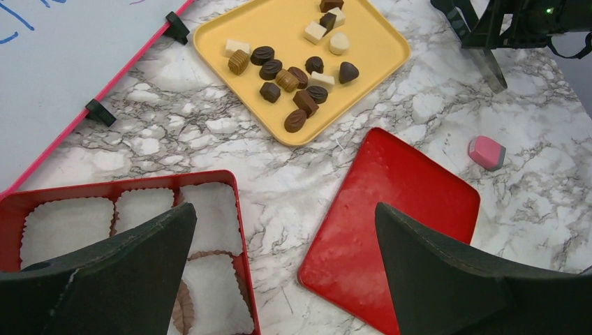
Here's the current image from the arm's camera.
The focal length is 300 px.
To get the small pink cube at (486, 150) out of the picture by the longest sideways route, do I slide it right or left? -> left
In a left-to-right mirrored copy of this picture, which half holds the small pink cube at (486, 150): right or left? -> left
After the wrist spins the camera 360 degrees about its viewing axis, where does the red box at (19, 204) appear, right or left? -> left
